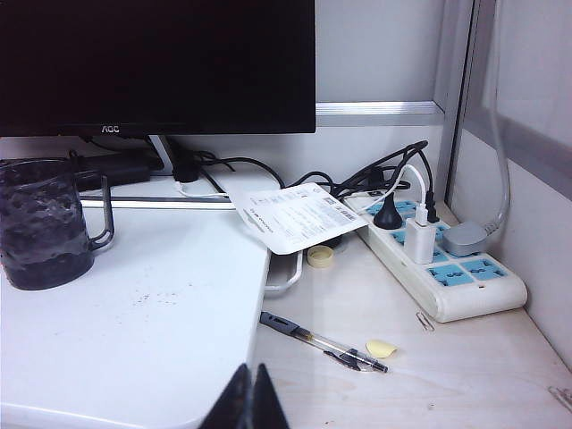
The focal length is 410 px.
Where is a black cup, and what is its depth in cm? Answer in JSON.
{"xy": [46, 245], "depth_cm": 35.3}
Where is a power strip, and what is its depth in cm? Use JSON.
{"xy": [453, 288], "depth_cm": 40.0}
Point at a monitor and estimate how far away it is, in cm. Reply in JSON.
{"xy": [128, 67], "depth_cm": 50.2}
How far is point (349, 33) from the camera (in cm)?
59.8
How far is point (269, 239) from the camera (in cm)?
42.7
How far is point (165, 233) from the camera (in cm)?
45.9
